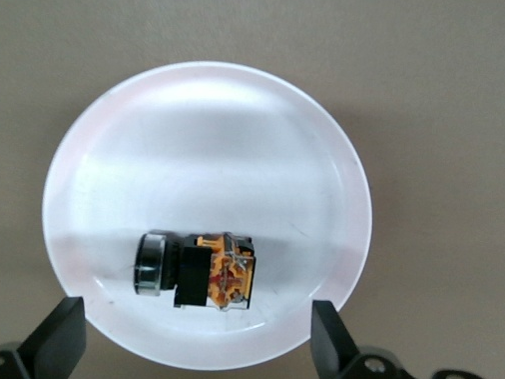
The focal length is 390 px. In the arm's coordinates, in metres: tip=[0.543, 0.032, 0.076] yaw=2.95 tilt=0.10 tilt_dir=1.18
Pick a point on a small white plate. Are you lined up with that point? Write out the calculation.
Small white plate: pixel (195, 147)
Spot straight below the gripper: (208, 257)
Offset right in the picture ≈ -0.008 m
Offset up in the picture ≈ 0.057 m
Picture right, in the arm's axes = (cos(yaw), sin(yaw)) = (cos(2.95), sin(2.95)) = (-0.982, 0.190)
Picture up, in the arm's axes = (-sin(yaw), cos(yaw)) = (-0.190, -0.982)
Move = offset right × picture right + offset up × picture up = -0.008 × (-0.982, 0.190) + 0.057 × (-0.190, -0.982) = (-0.003, -0.057) m
Goal = tip + move = (0.543, 0.032) + (-0.003, -0.057) = (0.540, -0.025) m
Distance to move = √((-0.003)² + (-0.057)²) = 0.057 m
Lined up (within 0.02 m)? 0.057 ≥ 0.02, so no
